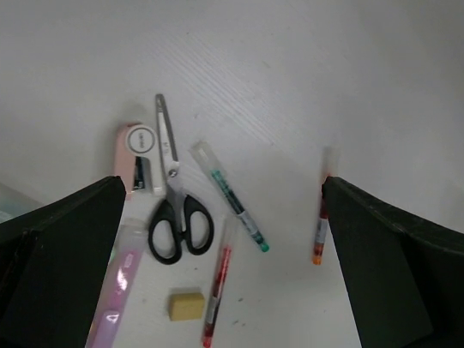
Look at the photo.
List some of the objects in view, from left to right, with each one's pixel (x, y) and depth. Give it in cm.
1. black scissors: [177, 208], 31.4 cm
2. yellow eraser: [188, 306], 32.8 cm
3. green pen: [201, 152], 31.8 cm
4. red pen: [231, 225], 34.5 cm
5. red pen: [330, 155], 38.5 cm

